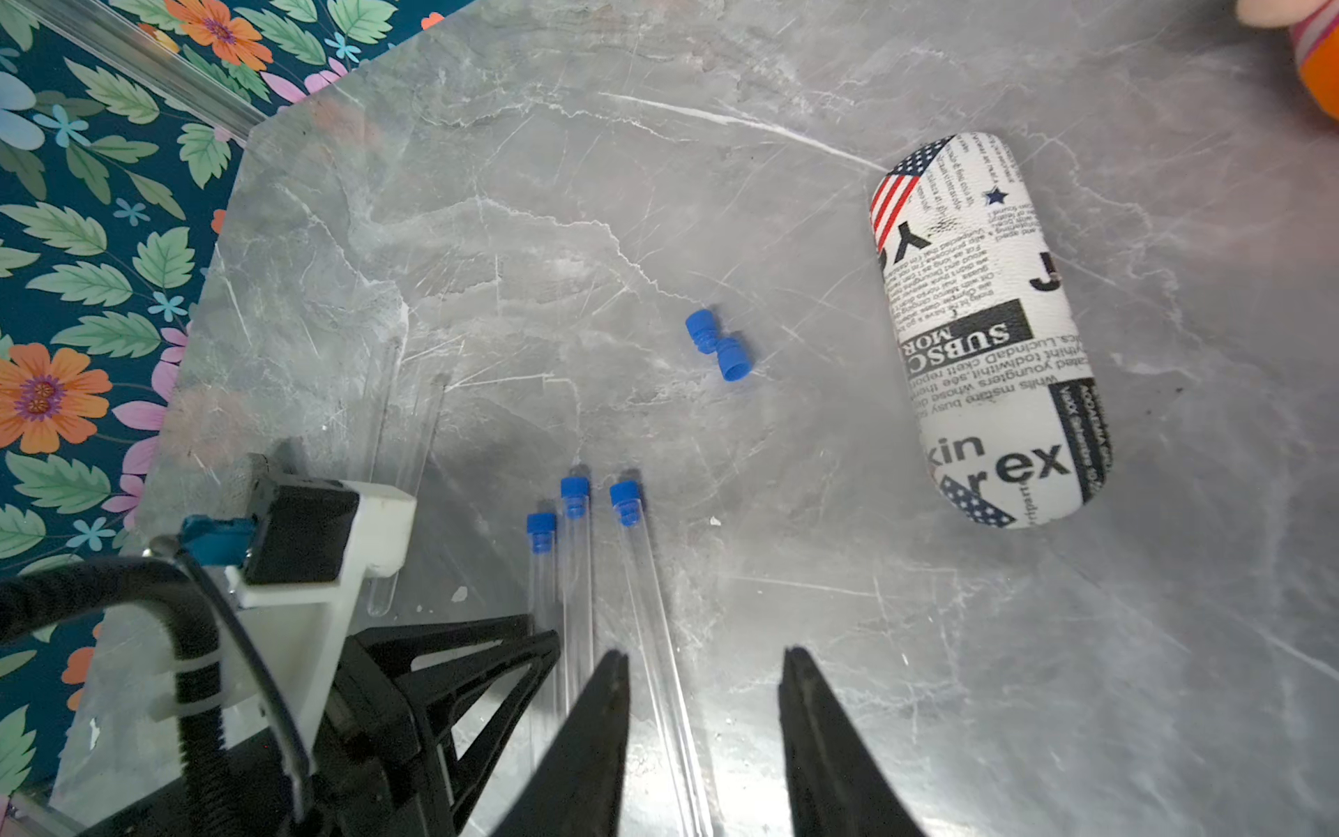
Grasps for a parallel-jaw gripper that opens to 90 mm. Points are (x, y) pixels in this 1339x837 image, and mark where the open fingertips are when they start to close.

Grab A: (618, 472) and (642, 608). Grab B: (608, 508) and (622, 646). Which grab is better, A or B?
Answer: A

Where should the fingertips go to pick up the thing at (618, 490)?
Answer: [[630, 460], [642, 617]]

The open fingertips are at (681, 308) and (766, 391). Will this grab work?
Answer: Yes

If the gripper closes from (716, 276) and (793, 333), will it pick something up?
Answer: No

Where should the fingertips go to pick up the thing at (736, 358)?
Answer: [[695, 375], [745, 322]]

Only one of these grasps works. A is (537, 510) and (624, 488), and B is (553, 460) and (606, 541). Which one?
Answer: B

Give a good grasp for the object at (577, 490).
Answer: [[556, 501], [605, 499]]

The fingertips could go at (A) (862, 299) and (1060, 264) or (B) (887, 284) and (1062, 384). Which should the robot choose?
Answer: A

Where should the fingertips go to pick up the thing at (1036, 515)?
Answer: [[870, 352], [1077, 303]]

